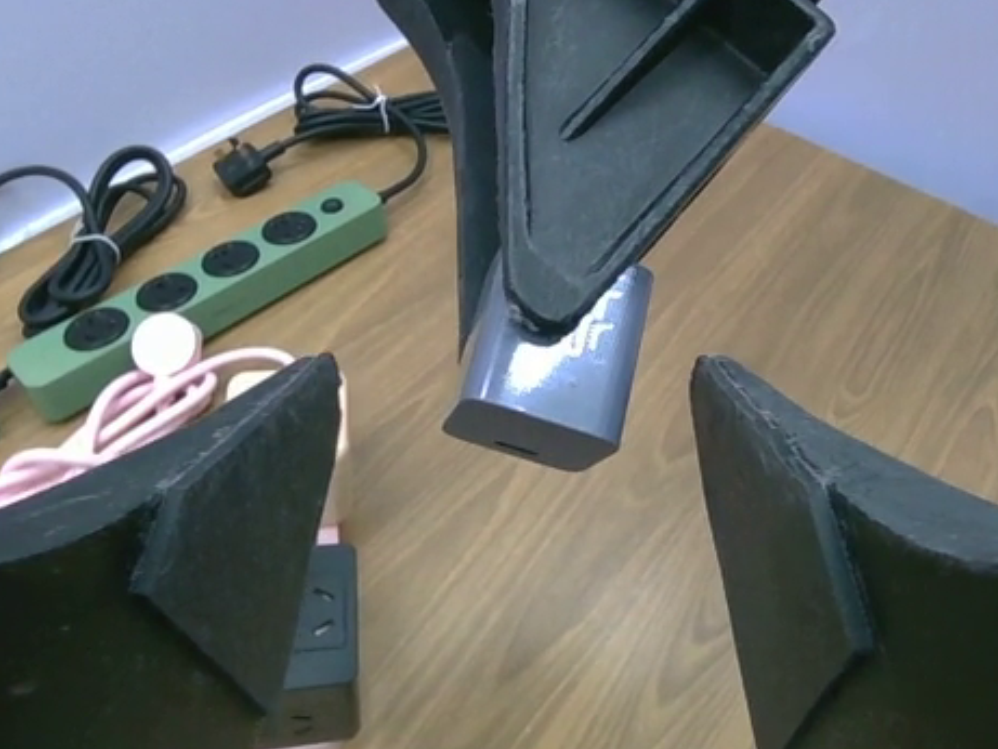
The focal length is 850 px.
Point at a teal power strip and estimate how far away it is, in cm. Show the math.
Pixel: (70, 362)
Opposite edges: (26, 390), (376, 194)
Span in pixels = sqrt((376 - 26)^2 + (390 - 194)^2) = 401 px
True span: about 24.5 cm
Depth = focal length * true span / span in pixels = 850 * 24.5 / 401 = 51.9 cm
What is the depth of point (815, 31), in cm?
15.7
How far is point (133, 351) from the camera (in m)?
0.490
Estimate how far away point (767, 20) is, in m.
0.161
